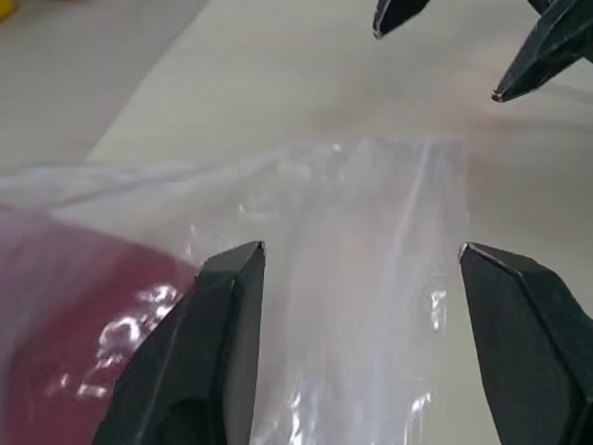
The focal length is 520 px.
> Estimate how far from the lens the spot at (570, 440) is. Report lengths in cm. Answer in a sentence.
The range from the camera to the spot at (570, 440) is 6.1 centimeters.
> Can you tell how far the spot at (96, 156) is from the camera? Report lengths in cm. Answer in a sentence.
From where the picture was taken, the spot at (96, 156) is about 27.3 centimeters away.
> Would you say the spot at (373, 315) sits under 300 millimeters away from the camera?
Yes.
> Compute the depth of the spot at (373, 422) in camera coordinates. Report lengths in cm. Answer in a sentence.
The estimated depth of the spot at (373, 422) from the camera is 18.5 centimeters.
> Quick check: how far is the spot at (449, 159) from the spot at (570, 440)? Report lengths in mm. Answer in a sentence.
A string stretched from the spot at (449, 159) to the spot at (570, 440) would measure 212 millimeters.
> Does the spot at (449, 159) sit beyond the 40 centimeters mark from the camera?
No.
